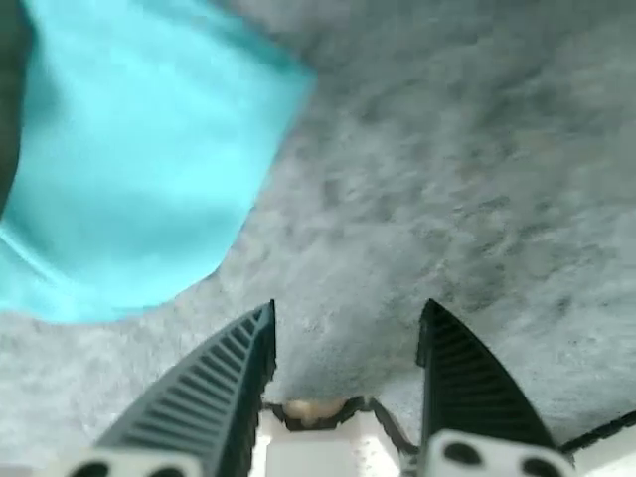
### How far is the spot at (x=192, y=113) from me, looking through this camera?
about 12.5 cm

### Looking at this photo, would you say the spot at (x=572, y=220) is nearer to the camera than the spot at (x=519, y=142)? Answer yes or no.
no

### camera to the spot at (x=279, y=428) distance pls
about 23.8 cm

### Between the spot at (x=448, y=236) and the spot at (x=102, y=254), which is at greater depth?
the spot at (x=448, y=236)

